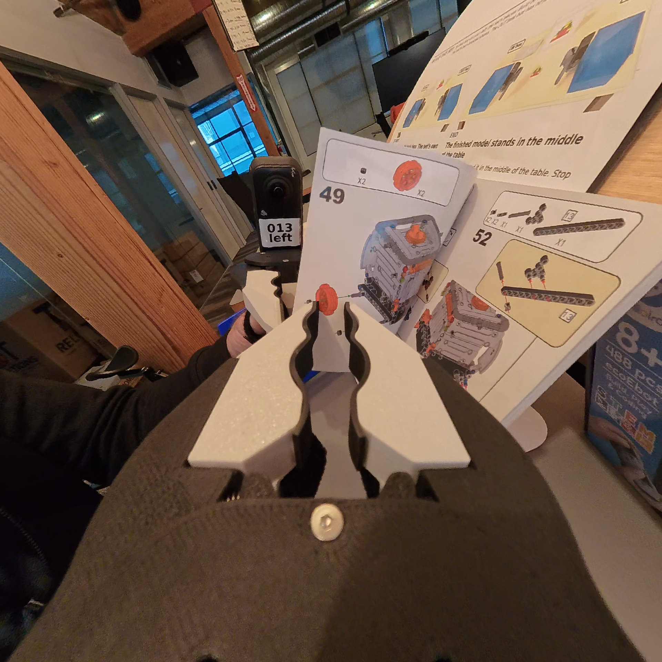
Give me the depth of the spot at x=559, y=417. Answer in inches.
Estimated at 11.5 in.
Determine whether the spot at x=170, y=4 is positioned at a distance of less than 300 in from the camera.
yes
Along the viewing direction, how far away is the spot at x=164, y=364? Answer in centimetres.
The spot at x=164, y=364 sits about 80.1 cm away.
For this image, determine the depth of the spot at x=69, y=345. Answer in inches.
The depth is 98.7 in.
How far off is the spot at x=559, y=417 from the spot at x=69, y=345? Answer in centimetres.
About 341.7 cm apart.
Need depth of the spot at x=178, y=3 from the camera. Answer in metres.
The depth is 3.588 m.
